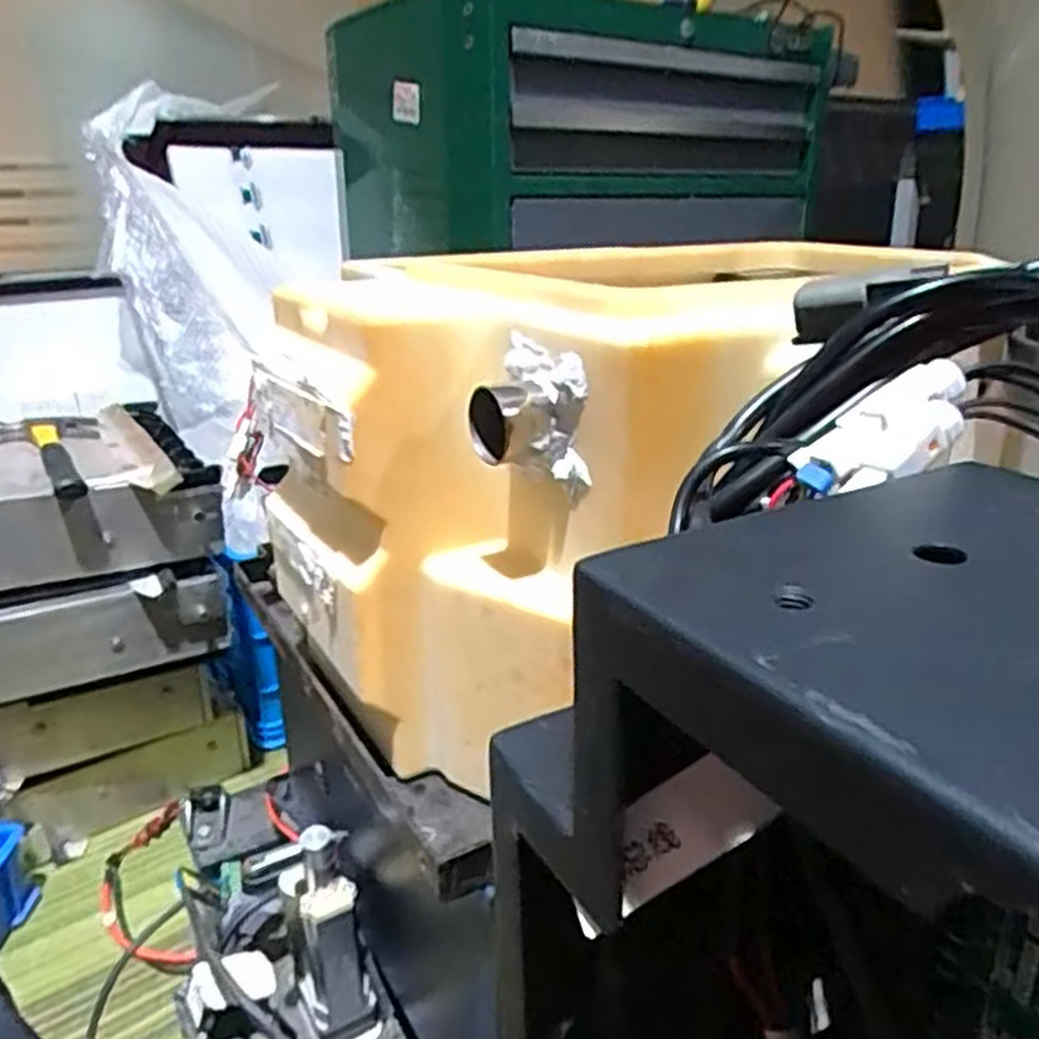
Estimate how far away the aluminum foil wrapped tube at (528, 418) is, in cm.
33.5
